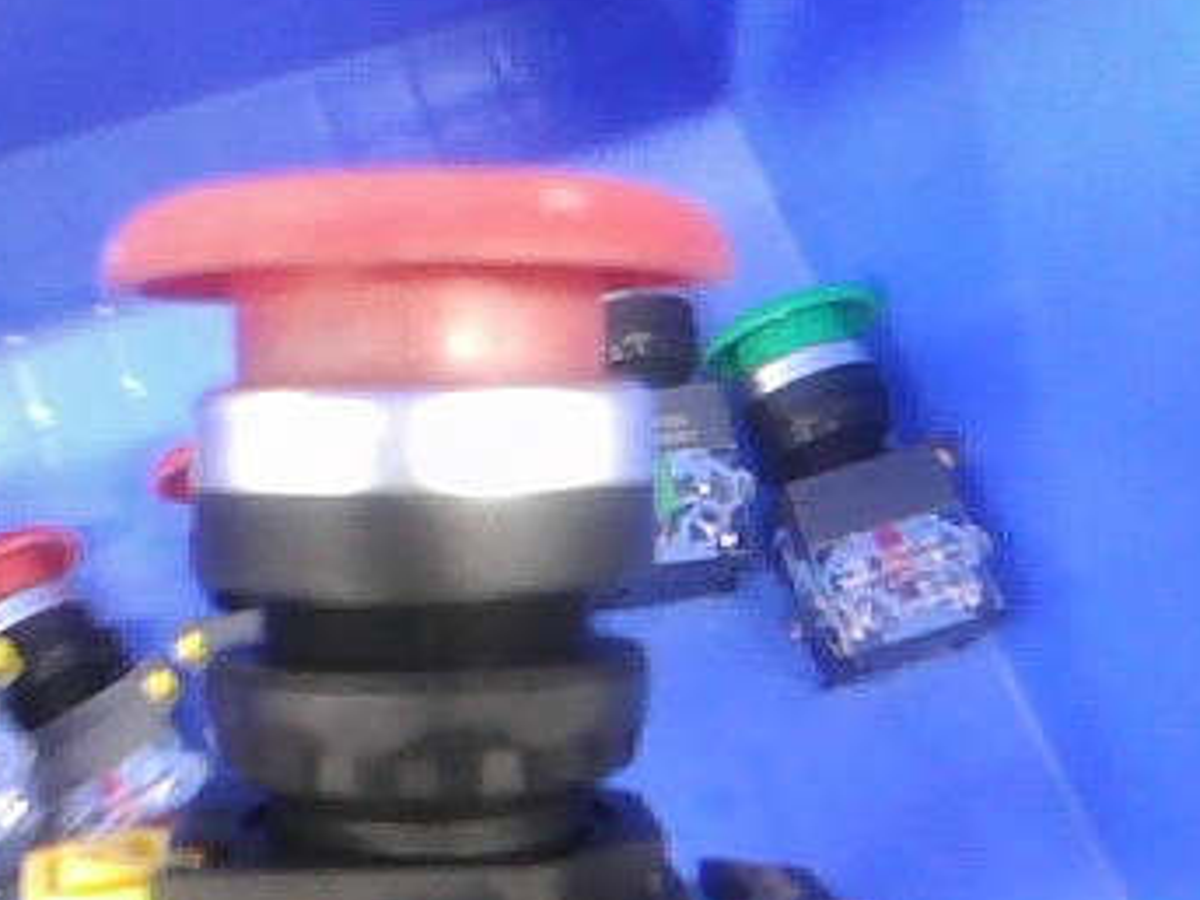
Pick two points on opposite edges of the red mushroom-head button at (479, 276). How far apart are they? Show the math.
True span ≈ 3.6 cm
Edge pixels: (106, 281), (725, 273)
Span in the image = √((725 − 106)² + (281 − 273)²) = 619 px
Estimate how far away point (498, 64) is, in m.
0.414
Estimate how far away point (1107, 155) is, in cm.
27.5
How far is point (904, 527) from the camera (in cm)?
34.3
